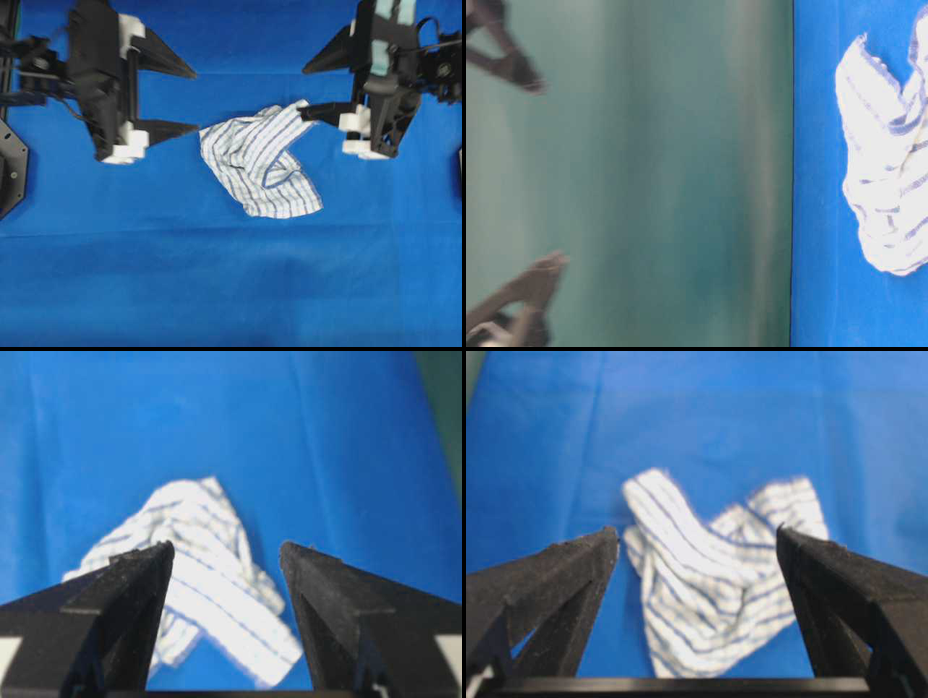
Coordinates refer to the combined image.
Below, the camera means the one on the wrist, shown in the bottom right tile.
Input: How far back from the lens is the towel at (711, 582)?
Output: 39 centimeters
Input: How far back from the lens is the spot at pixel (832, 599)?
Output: 11 centimeters
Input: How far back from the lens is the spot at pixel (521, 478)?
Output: 52 centimeters
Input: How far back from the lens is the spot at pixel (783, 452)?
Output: 51 centimeters
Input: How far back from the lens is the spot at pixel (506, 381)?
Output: 59 centimeters
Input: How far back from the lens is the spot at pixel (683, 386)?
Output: 57 centimeters
